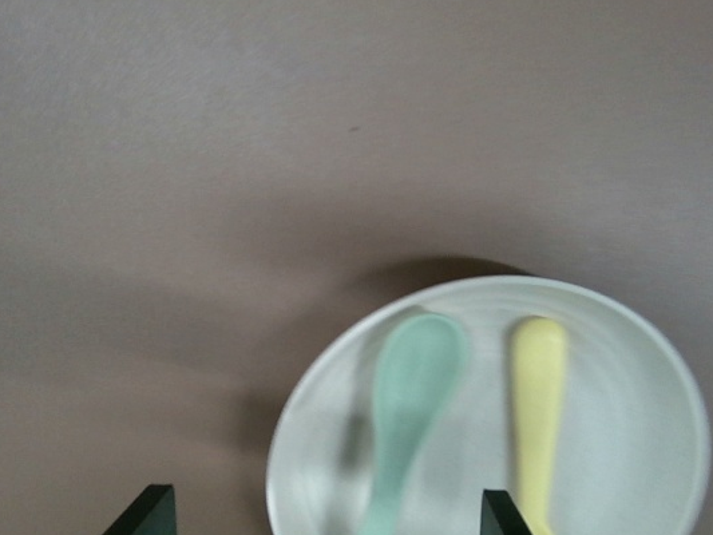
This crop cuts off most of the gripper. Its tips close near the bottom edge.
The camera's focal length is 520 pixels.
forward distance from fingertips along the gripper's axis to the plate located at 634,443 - 3.6 inches
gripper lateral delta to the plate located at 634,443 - 5.8 inches to the right
